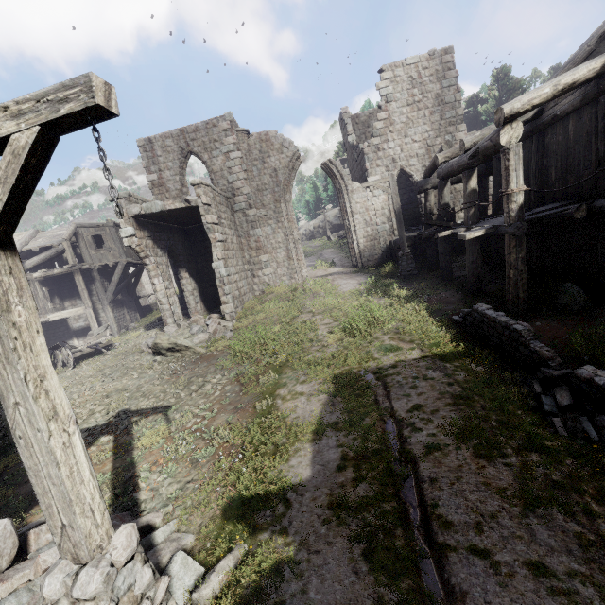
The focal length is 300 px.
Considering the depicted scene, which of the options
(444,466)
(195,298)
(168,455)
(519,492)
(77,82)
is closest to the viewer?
(77,82)

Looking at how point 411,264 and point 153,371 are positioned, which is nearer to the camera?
point 153,371

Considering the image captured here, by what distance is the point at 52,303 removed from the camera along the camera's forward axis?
20.0 meters

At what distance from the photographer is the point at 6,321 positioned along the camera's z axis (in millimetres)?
2264

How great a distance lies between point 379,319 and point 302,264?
1107 cm

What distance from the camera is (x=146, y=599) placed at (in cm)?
276

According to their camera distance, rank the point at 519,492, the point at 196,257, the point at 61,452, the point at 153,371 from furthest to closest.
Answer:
the point at 196,257 > the point at 153,371 > the point at 519,492 > the point at 61,452

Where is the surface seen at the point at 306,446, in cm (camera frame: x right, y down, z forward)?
(7, 233, 489)

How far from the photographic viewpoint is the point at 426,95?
688 inches

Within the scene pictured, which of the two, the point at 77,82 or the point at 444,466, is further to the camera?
the point at 444,466

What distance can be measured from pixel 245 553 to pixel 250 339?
647 cm

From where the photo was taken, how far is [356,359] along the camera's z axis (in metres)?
7.36

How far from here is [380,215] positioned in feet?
61.0

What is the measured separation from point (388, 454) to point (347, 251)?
953 inches

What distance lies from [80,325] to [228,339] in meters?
16.4

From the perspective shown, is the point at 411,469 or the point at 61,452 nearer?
the point at 61,452

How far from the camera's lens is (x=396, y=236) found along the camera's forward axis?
61.4 feet

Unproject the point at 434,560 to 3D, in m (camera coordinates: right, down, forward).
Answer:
(1.30, 2.54, 2.98)

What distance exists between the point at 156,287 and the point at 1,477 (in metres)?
9.12

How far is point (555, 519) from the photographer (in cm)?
301

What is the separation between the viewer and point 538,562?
107 inches

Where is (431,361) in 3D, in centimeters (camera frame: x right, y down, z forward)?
(277, 127, 650)

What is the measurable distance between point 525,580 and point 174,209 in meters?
15.3
